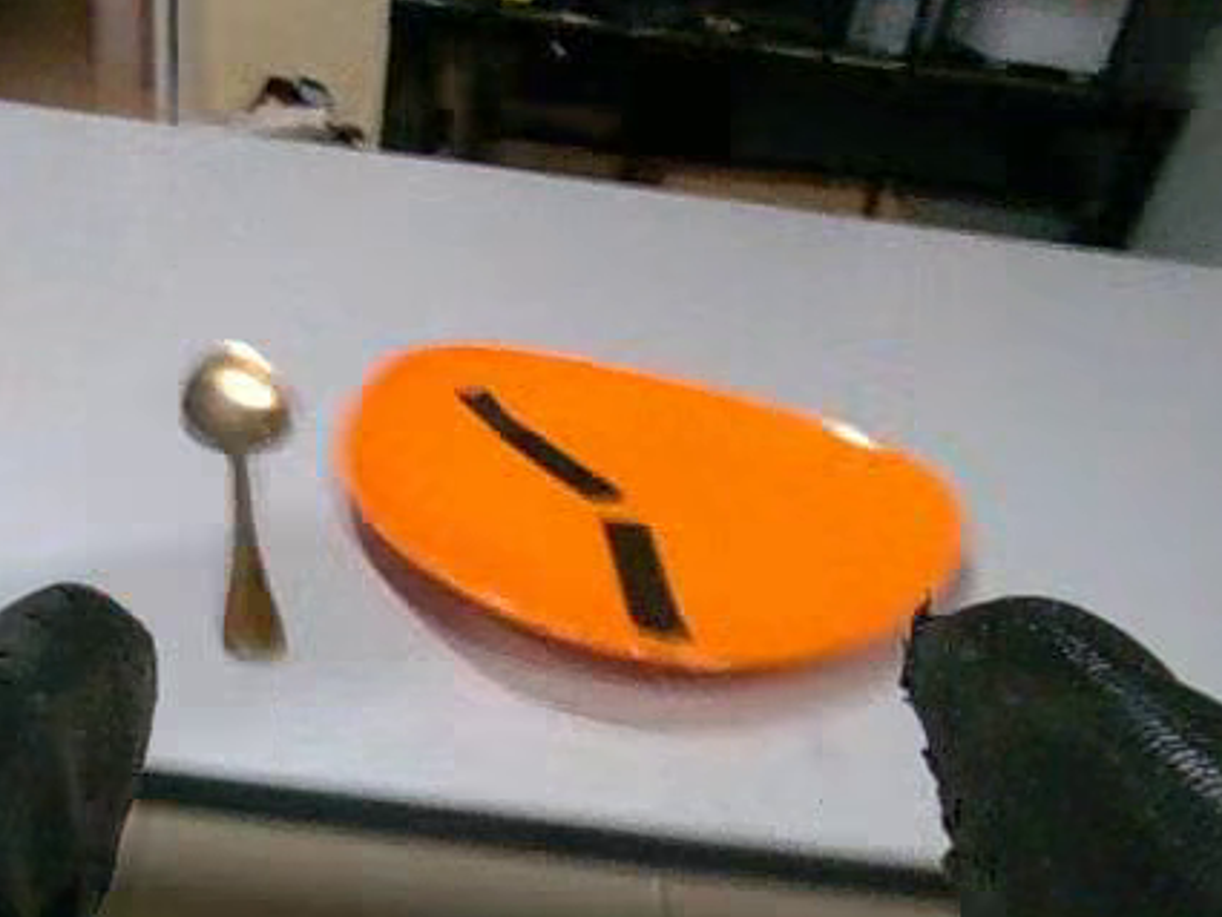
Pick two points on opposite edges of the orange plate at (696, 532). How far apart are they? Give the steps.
Actual size ≈ 20.6 cm
Opposite edges: (332, 452), (947, 587)
Apparent size = √((947 − 332)² + (587 − 452)²) = 630 px
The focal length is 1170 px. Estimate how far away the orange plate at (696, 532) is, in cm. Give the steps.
Depth = focal length × actual size ÷ apparent size = 1170 × 20.6 ÷ 630 = 38.3 cm
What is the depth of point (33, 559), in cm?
34.8
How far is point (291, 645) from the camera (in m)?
0.324
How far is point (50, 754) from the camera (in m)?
0.077
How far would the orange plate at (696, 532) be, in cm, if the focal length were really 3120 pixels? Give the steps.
Depth = focal length × actual size ÷ apparent size = 3120 × 20.6 ÷ 630 = 102.0 cm
